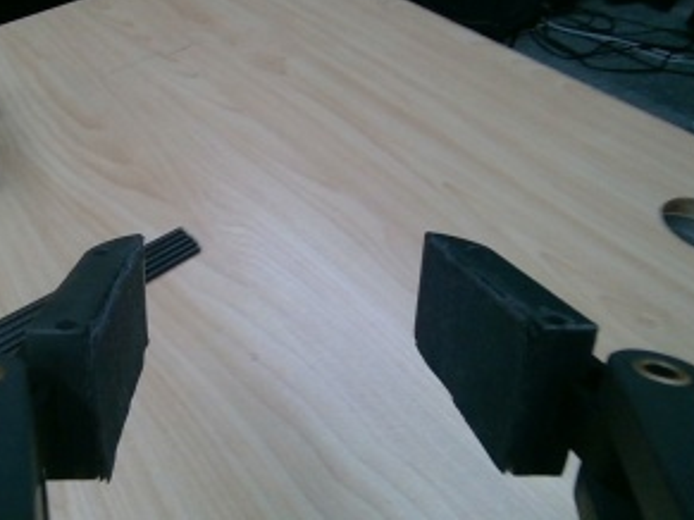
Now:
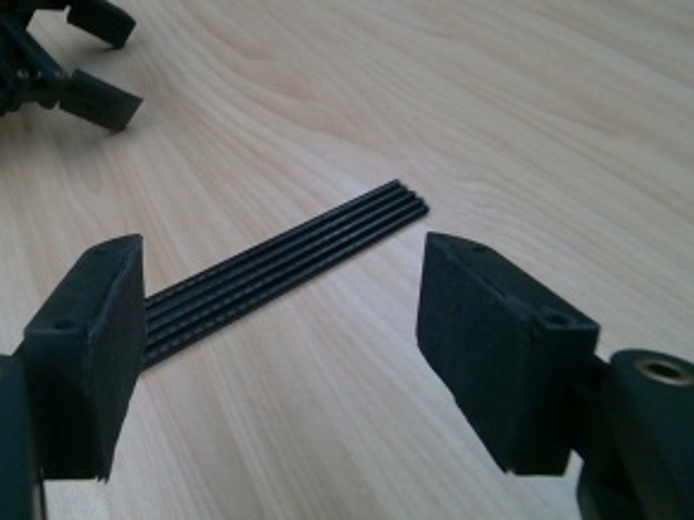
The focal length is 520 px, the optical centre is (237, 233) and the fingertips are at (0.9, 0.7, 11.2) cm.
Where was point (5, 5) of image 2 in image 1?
out of view
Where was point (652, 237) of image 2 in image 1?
[341, 262]
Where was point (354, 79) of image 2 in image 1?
[163, 146]
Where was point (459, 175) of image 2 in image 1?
[226, 221]
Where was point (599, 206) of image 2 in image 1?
[313, 241]
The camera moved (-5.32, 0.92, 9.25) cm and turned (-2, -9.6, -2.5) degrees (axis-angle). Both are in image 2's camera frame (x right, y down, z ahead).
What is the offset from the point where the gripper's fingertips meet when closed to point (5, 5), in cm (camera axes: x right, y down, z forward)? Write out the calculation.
Match in image 1: out of view, so can't triangulate
Estimated depth ≈ 26.6 cm
Right of the camera = (x − centre x) × depth / focal length = (5 − 237) × 26.6 / 520 = -11.9 cm
Down from the camera = (y − centre y) × depth / focal length = (5 − 233) × 26.6 / 520 = -11.7 cm
Offset = (right, down, depth) − fingertips = (-11.9, -11.7, 26.6) − (0.9, 0.7, 11.2) = (-12.8, -12.4, 15.4) cm
Between the fingers? no
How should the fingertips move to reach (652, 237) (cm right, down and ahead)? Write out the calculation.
Match in image 1: (341, 262)
Lens distortion: small
Corrected for the turn = (341, 262) rotated by (2, 9.6, 2.5) degrees = (434, 251)
Parallax in x = 434 − 652 = -218 px
Pixels from centre = 434 − 237 = 197 px
Depth = (focal length × move right − pixels from centre × move ahead) / parallax = (520 × (-5.32) − 197 × 9.25) / (-218) = (-2766.4 − 1822.25) / (-218) = -4588.65 / (-218) = 21.0 cm
Right of the camera ≈ 16.9 cm
Down from the camera ≈ 0.2 cm
Offset = (right, down, depth) − fingertips = (16.9, 0.2, 21.0) − (0.9, 0.7, 11.2) = (16.0, -0.5, 9.8) cm
Between the fingers? no
